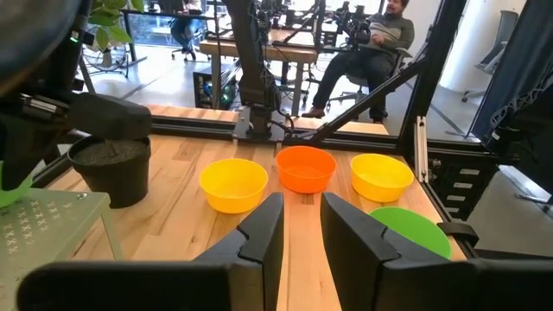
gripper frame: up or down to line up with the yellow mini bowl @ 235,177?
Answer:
Down.
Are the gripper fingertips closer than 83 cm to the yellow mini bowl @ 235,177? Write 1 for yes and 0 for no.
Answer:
1
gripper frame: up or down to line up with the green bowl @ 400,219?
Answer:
Down.
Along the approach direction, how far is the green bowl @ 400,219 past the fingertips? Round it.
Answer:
29 cm.
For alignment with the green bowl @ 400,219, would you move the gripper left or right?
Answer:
Right.
